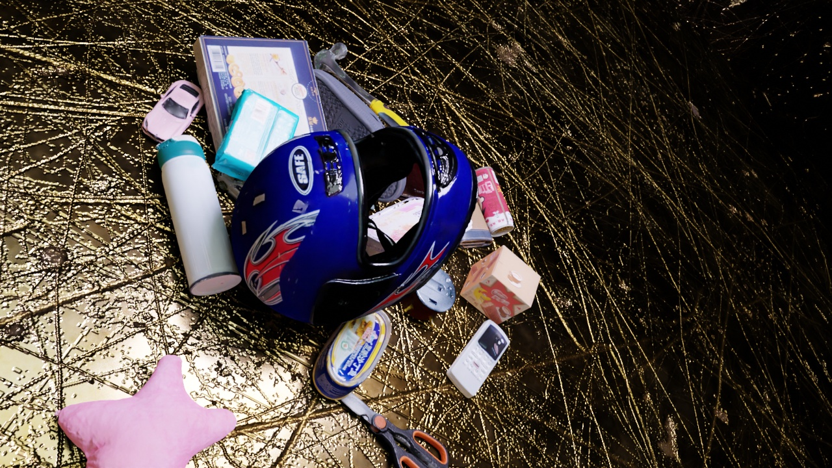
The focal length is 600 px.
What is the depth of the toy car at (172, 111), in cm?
88.7
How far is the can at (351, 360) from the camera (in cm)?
85.4
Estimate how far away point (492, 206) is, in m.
1.159
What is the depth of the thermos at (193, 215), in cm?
81.5
